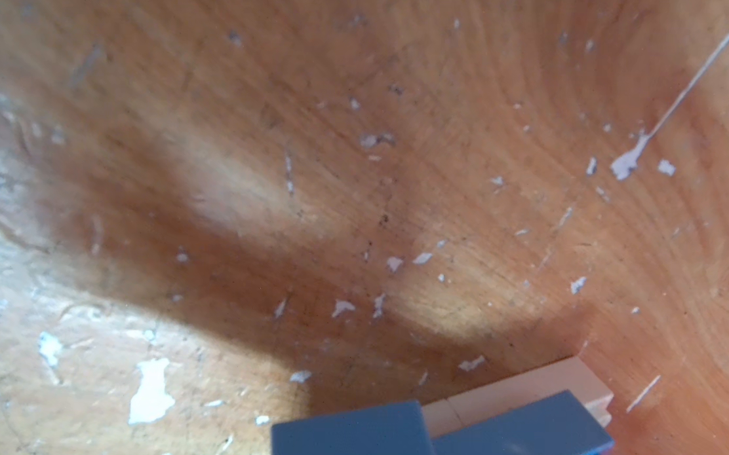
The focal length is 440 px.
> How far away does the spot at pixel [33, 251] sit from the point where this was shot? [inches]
2.8 inches.
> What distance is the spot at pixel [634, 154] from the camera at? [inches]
5.2 inches.
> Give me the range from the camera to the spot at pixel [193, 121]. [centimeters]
7.3 centimeters.
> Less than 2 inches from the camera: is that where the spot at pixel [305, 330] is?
No.
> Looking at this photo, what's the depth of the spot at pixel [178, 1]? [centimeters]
6.4 centimeters.
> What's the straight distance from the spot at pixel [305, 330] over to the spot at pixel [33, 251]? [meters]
0.059 meters.
